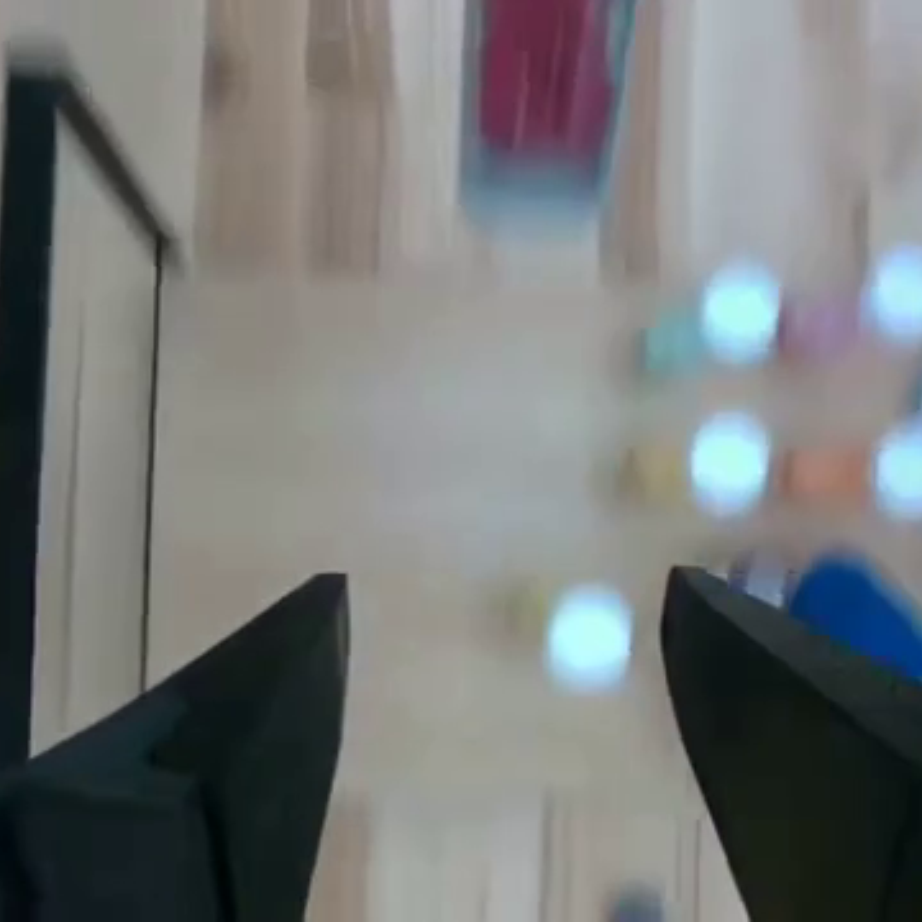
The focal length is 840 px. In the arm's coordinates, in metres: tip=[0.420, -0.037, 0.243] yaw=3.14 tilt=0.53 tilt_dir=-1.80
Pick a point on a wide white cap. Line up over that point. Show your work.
Wide white cap: pixel (731, 452)
Going straight down, the gripper lands at: (387, 596)
Offset right in the image: about 0.103 m
Offset up in the image: about 0.046 m
Image right, in the arm's axes = (cos(yaw), sin(yaw)) = (cos(3.14), sin(3.14)) = (-1.000, 0.002)
Image up, in the arm's axes = (-sin(yaw), cos(yaw)) = (-0.002, -1.000)
Move = offset right * image right + offset up * image up = 0.103 * (-1.000, 0.002) + 0.046 * (-0.002, -1.000) = (-0.103, -0.046) m
New position = tip + move = (0.420, -0.037) + (-0.103, -0.046) = (0.317, -0.083) m
Distance to move = sqrt((-0.103)^2 + (-0.046)^2) = 0.113 m
Lined up to begin with (within 0.02 m)? 0.113 >= 0.02, so no
